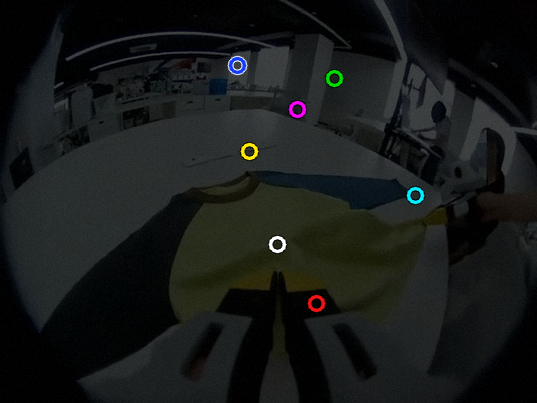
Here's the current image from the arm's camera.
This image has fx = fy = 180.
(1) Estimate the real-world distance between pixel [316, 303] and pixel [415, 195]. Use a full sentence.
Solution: The direct distance between pixel [316, 303] and pixel [415, 195] works out to 0.568 meters.
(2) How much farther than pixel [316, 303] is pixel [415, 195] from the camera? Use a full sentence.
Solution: Along the optical axis, pixel [415, 195] lies beyond pixel [316, 303] by 0.369 meters.
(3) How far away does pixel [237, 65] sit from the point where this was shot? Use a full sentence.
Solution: Measured from the camera, pixel [237, 65] is 5.516 meters away.
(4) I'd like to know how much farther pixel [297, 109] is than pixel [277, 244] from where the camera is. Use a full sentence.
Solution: Seen from the camera, pixel [297, 109] lies further off than pixel [277, 244] by about 2.448 meters.
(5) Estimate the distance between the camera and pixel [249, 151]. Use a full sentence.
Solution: Relative to the camera, pixel [249, 151] sits at a depth of 0.476 meters.
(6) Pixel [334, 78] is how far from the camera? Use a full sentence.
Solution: Along the camera's viewing axis, pixel [334, 78] is 4.221 meters out.
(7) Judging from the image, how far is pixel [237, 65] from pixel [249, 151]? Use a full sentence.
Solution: Pixel [237, 65] and pixel [249, 151] are 7.317 meters apart.
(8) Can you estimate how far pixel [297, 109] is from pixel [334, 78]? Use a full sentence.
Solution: Measured in 3D, the distance from pixel [334, 78] to pixel [297, 109] is 2.956 meters.
